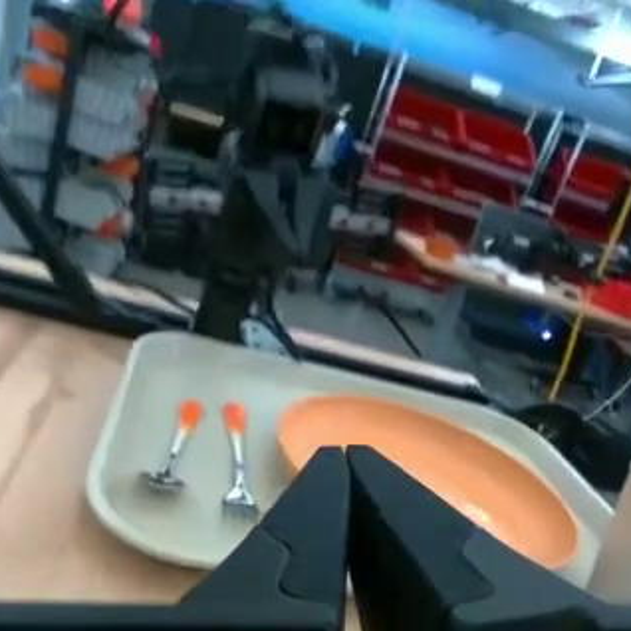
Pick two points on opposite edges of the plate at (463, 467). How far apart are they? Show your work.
Actual size ≈ 24.2 cm
Edge pixels: (285, 414), (574, 524)
Size in the image = √((574 - 285)² + (524 - 414)²) = 309 px
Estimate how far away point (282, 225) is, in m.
0.392
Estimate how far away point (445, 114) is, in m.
3.739
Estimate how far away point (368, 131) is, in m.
3.798
